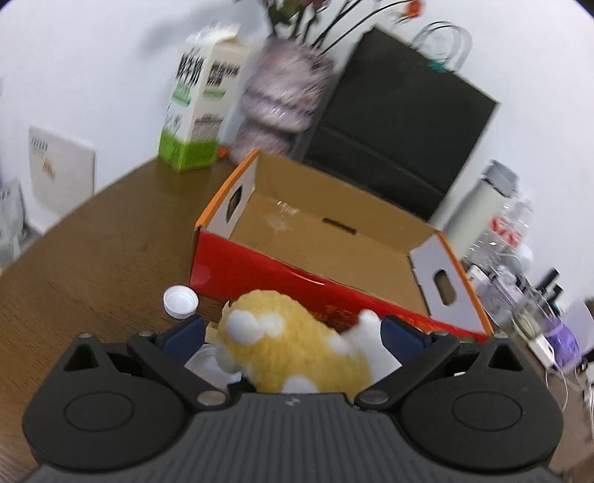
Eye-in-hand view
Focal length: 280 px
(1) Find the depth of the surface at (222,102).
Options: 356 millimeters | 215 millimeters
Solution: 356 millimeters
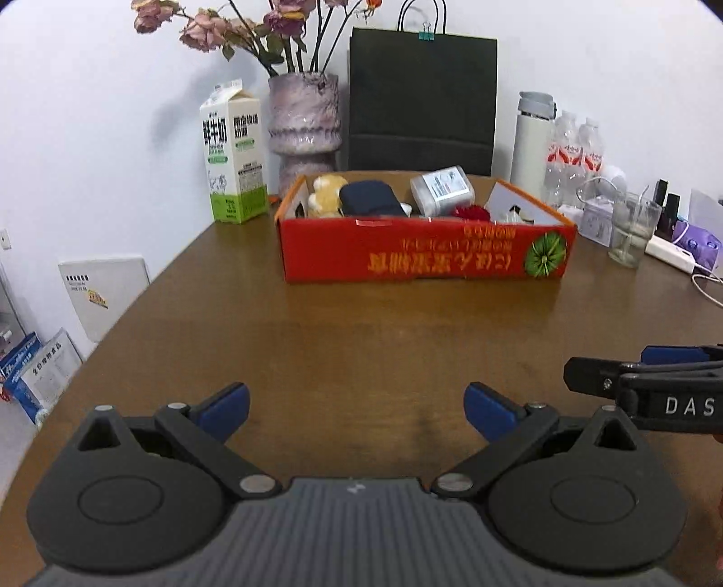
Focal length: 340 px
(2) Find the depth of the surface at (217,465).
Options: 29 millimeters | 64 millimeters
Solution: 64 millimeters
